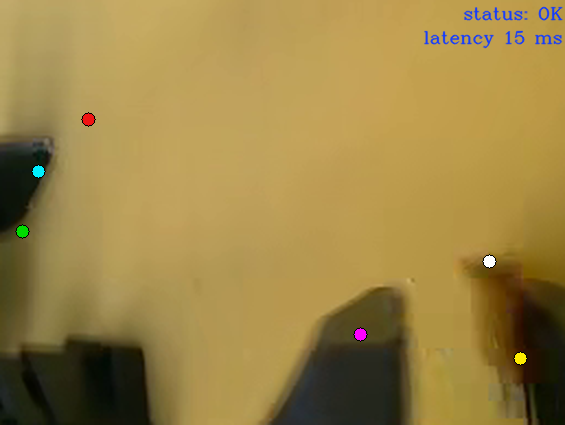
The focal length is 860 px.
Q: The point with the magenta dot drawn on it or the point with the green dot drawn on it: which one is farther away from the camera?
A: the point with the green dot drawn on it
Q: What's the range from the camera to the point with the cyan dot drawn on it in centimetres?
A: 27.7 centimetres
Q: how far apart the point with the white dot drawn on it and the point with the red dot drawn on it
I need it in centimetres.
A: 17.0 centimetres
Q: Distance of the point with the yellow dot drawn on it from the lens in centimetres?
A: 9.2 centimetres
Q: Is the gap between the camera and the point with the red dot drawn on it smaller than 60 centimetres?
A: yes
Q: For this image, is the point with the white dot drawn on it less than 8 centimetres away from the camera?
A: no
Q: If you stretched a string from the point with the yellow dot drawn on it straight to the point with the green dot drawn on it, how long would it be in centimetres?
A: 22.1 centimetres
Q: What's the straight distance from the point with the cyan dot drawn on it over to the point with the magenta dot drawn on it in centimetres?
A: 21.4 centimetres
